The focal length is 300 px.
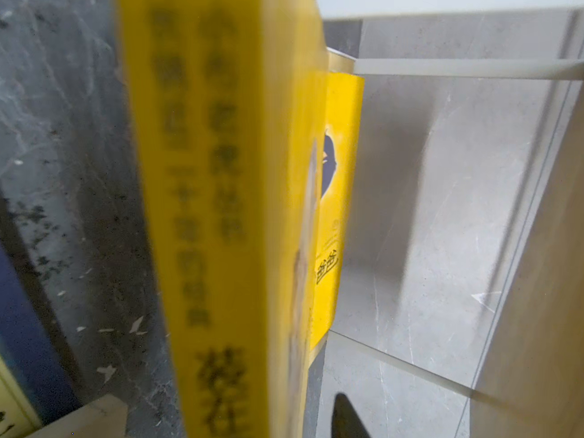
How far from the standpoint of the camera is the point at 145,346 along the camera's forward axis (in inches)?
6.67

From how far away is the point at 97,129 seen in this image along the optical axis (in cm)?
12.8

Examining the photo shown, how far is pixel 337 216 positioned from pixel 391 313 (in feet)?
0.96

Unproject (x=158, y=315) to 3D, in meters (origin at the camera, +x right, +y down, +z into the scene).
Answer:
(-0.078, 0.053, 0.174)

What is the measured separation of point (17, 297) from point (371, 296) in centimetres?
44.7

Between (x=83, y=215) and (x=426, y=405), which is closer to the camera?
(x=83, y=215)

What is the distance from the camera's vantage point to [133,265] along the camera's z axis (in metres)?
0.15

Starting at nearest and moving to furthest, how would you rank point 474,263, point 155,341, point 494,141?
1. point 155,341
2. point 494,141
3. point 474,263

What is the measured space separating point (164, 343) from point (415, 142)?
0.36m

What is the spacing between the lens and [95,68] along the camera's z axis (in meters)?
0.12

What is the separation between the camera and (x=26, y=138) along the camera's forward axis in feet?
0.35

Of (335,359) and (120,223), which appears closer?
(120,223)

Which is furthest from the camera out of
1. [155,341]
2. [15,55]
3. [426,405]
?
[426,405]

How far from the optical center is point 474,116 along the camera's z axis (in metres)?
0.37

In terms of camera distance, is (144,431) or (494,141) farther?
(494,141)

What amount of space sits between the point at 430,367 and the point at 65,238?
1.660 ft

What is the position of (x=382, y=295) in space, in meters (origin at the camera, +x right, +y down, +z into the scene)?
(0.141, 0.114, 0.472)

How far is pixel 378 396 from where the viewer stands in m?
0.52

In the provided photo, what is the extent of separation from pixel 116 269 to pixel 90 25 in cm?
9.7

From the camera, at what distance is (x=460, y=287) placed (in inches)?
16.46

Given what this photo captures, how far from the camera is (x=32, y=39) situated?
105mm

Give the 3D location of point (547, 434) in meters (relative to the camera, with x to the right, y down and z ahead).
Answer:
(0.114, 0.090, 0.131)

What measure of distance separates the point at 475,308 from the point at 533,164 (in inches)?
7.37
